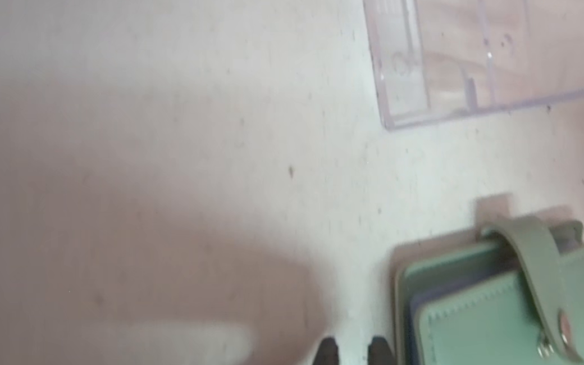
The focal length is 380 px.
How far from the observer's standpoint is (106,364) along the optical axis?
9.0 centimetres

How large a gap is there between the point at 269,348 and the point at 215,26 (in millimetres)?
78

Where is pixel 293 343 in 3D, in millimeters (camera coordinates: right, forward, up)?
(2, 106, -40)

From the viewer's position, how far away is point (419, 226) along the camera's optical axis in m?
0.122

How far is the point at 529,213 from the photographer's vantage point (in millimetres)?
144

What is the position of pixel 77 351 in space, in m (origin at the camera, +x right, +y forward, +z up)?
(-0.042, 0.088, -0.031)

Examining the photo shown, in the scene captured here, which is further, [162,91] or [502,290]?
[502,290]

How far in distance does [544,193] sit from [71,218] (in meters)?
0.165

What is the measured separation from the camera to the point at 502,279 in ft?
0.374

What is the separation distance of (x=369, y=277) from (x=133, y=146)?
0.072 m

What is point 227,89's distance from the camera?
0.097 m

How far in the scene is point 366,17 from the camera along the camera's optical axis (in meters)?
0.113

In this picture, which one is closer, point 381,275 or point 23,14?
point 23,14

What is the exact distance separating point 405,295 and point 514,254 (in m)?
0.048

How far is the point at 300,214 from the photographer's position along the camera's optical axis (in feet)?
0.346

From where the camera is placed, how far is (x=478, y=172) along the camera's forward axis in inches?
5.19

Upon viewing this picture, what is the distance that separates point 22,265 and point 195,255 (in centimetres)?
3.1

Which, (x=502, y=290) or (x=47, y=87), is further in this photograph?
(x=502, y=290)

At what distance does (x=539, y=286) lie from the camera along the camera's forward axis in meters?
0.113

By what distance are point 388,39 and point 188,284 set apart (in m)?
0.087

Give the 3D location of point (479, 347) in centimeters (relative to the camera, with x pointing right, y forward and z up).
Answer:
(5.7, 10.9, -4.6)
